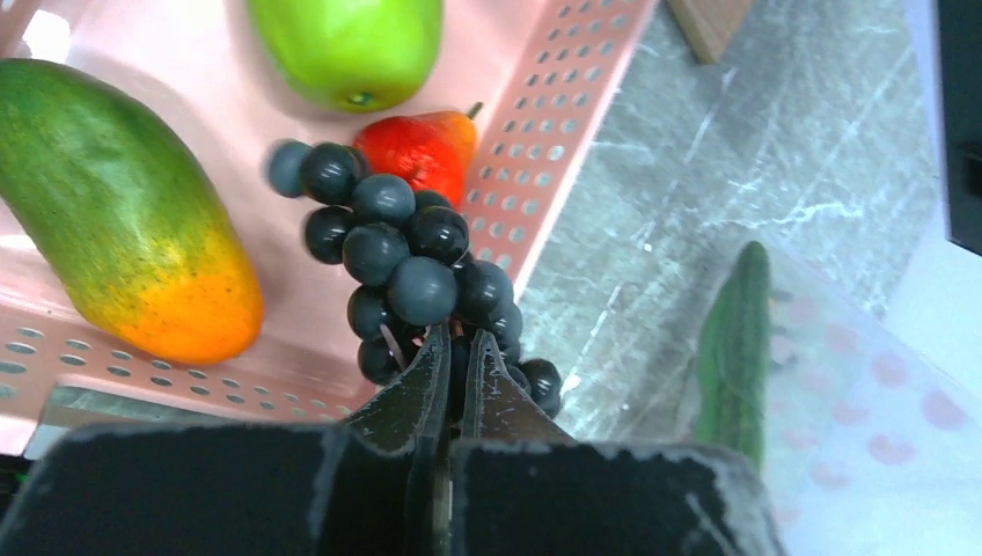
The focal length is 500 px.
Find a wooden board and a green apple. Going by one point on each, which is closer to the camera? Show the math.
Wooden board: at (713, 23), depth ≈ 38.4 cm
Green apple: at (352, 49), depth ≈ 17.7 cm
Comparison: 17.7 < 38.4
Closer to the camera: green apple
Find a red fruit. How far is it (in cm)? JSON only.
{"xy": [417, 147], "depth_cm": 22.2}
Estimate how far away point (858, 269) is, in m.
0.683
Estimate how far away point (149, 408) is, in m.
0.229
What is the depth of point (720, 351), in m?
0.385
